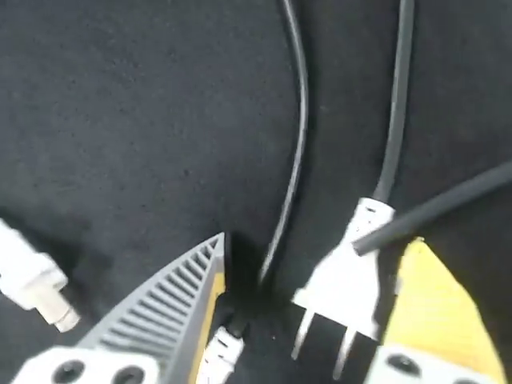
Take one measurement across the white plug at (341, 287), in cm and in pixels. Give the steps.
Physical size: about 2.1 cm
Edge pixels: (307, 283), (378, 292)
Apparent size = sqrt((378 - 307)^2 + (292 - 283)^2) = 72 px
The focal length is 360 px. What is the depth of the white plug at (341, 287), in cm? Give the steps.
Distance from the camera = focal length * physical size / apparent size = 360 * 2.1 / 72 = 10.5 cm
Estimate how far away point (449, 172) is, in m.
0.106
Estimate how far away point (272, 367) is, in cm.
11.4
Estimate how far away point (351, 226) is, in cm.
11.0
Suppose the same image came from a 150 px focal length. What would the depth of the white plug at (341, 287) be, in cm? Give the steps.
Distance from the camera = focal length * physical size / apparent size = 150 * 2.1 / 72 = 4.4 cm
